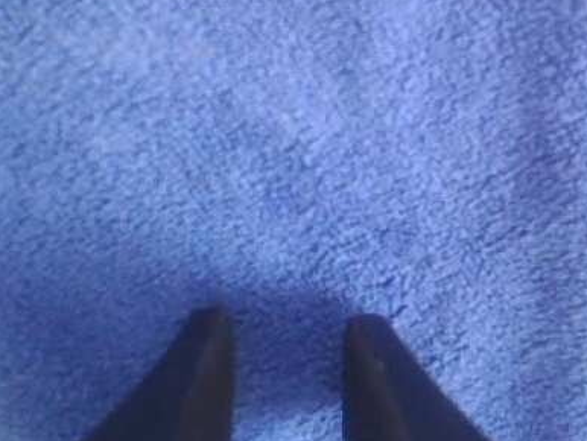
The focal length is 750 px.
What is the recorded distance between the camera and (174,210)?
0.107 meters

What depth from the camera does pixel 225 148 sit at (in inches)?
4.11

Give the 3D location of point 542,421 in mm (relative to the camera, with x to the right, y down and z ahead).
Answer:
(41, 33, 127)

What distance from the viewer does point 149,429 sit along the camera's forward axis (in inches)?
3.25

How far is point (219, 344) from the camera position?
105mm

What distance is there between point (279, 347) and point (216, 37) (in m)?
0.049

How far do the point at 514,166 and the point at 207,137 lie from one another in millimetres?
46

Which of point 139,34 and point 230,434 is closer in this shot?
point 139,34

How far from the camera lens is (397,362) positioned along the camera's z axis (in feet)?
0.328

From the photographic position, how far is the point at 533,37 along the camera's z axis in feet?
0.344

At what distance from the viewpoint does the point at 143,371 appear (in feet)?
0.379

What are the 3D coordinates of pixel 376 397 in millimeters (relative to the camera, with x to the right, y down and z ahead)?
(10, 21, 92)

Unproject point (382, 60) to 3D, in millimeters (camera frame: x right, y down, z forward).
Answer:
(12, -22, 103)

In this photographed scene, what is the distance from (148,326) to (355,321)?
0.101ft

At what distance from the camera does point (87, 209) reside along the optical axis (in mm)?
104

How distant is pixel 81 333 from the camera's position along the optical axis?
111 millimetres

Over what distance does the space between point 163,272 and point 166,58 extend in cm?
3.2

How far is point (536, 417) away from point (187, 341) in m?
0.061

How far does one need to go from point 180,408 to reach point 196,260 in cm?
2.8
